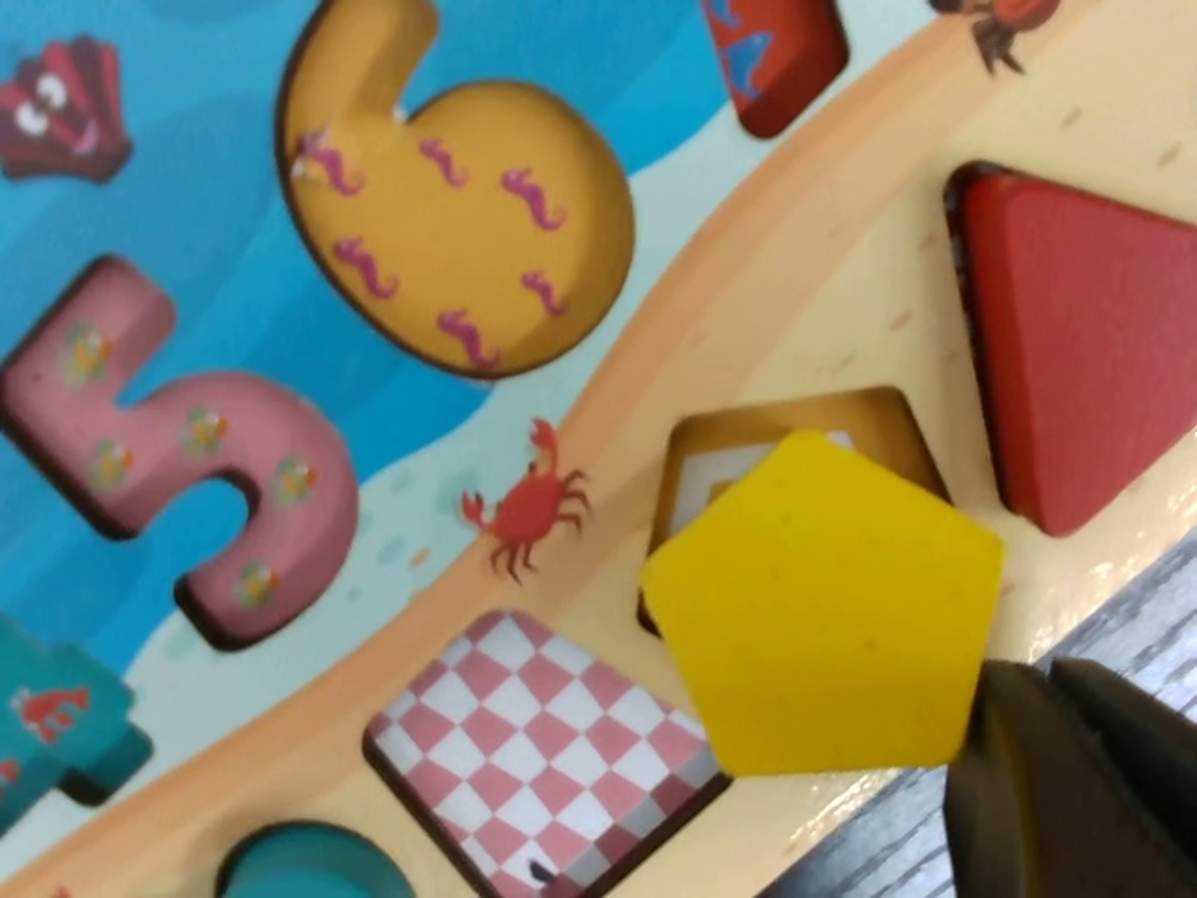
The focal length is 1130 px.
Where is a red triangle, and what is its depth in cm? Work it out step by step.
Pixel: (1078, 279)
Opposite edges: (1075, 189), (1075, 528)
Apparent size = 528 - 189 = 339 px
True size ~ 3.2 cm
Distance = focal length * true size / apparent size = 1130 * 3.2 / 339 = 10.7 cm
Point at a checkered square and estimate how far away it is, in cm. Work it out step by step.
Pixel: (533, 753)
Opposite edges: (444, 653), (633, 848)
Apparent size = sqrt((633 - 444)**2 + (848 - 653)**2) = 272 px
True size ~ 3.1 cm
Distance = focal length * true size / apparent size = 1130 * 3.1 / 272 = 12.9 cm
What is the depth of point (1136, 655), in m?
0.125
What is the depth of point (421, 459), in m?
0.114
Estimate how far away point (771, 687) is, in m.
0.107
